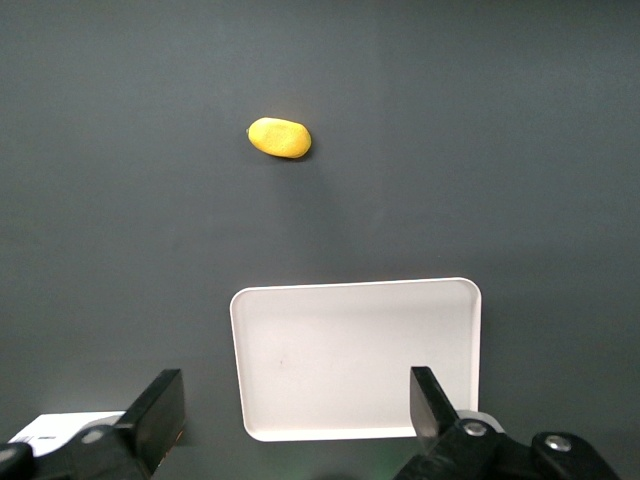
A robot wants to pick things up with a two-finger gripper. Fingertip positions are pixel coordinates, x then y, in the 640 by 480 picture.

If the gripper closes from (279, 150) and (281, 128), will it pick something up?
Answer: No

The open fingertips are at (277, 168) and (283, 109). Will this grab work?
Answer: Yes

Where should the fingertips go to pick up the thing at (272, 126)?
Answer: [[277, 164], [283, 113]]

